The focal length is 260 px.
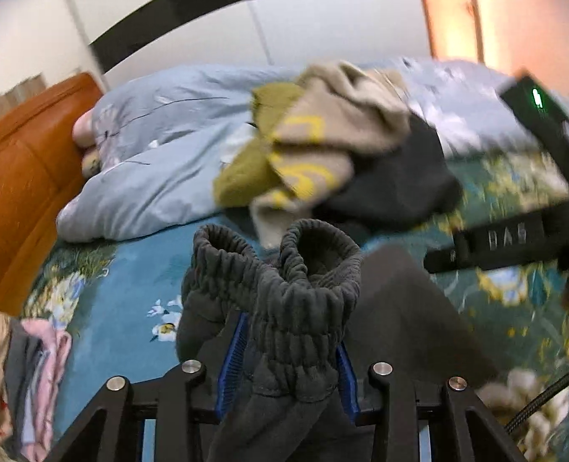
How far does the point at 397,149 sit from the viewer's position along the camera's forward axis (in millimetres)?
342

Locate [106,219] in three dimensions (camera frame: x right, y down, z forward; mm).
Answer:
(-392, -33, 471)

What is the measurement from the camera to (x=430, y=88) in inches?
21.15

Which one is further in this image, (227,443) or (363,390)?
(227,443)

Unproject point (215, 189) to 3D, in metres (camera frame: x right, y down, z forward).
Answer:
(-0.108, -0.067, 0.392)

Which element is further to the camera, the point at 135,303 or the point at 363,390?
the point at 135,303

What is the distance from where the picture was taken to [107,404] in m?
0.05

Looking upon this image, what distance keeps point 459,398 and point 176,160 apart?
23.13 inches

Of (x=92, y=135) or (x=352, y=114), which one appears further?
(x=92, y=135)

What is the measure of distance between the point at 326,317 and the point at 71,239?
71.4 centimetres

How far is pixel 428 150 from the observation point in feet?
1.20

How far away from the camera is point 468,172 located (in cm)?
36.3

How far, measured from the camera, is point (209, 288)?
11.6cm

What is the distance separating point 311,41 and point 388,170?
3.860 ft

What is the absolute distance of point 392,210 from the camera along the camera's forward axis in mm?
311

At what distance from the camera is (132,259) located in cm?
44.6

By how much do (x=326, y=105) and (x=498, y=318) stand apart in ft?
1.15
